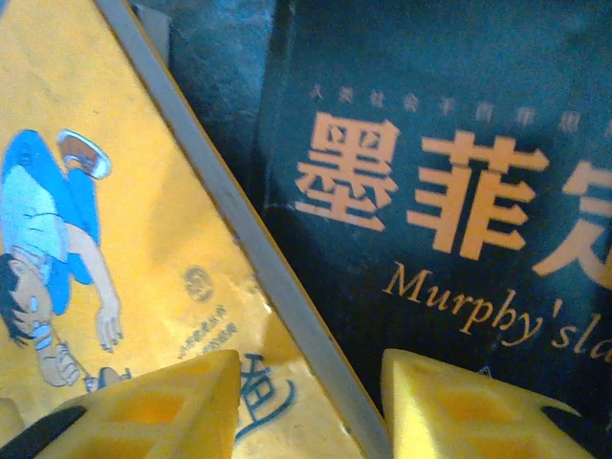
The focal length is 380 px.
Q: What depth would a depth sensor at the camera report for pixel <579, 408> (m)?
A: 0.081 m.
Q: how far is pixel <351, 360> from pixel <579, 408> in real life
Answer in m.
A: 0.052 m.
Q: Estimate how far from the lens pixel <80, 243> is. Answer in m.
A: 0.117 m.
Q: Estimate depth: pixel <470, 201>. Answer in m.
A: 0.085 m.
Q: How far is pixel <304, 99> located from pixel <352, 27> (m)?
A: 0.021 m.
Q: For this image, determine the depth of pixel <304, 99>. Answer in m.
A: 0.099 m.
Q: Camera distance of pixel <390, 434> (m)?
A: 0.086 m.
